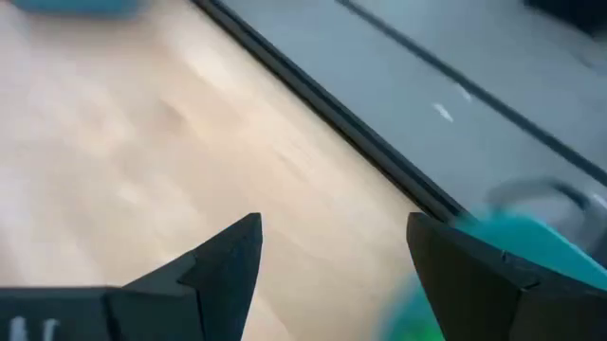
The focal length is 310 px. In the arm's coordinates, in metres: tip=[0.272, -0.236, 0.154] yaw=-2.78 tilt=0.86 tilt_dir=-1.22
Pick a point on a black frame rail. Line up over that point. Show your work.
Black frame rail: at (322, 104)
Spot straight below the gripper: (314, 289)
Error right in the picture: about 0.010 m
Error up in the picture: about 0.177 m
Picture right, in the arm's axes = (cos(yaw), sin(yaw)) = (cos(-2.78), sin(-2.78)) = (-0.935, -0.354)
Picture up, in the arm's axes = (-sin(yaw), cos(yaw)) = (0.354, -0.935)
Move = error right * picture right + error up * picture up = 0.010 * (-0.935, -0.354) + 0.177 * (0.354, -0.935) = (0.053, -0.169) m
Goal = tip + move = (0.272, -0.236) + (0.053, -0.169) = (0.325, -0.405) m
Distance to move = sqrt(0.053^2 + (-0.169)^2) = 0.177 m
Already lined up (within 0.02 m)? 0.177 >= 0.02, so no
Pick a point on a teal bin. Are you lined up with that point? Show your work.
Teal bin: at (531, 248)
Spot straight below the gripper: (314, 289)
Error right in the picture: about 0.142 m
Error up in the picture: about 0.017 m
Picture right, in the arm's axes = (cos(yaw), sin(yaw)) = (cos(-2.78), sin(-2.78)) = (-0.935, -0.354)
Picture up, in the arm's axes = (-sin(yaw), cos(yaw)) = (0.354, -0.935)
Move = error right * picture right + error up * picture up = 0.142 * (-0.935, -0.354) + 0.017 * (0.354, -0.935) = (-0.127, -0.066) m
Goal = tip + move = (0.272, -0.236) + (-0.127, -0.066) = (0.145, -0.302) m
Distance to move = sqrt((-0.127)^2 + (-0.066)^2) = 0.143 m
Lined up (within 0.02 m)? 0.143 >= 0.02, so no
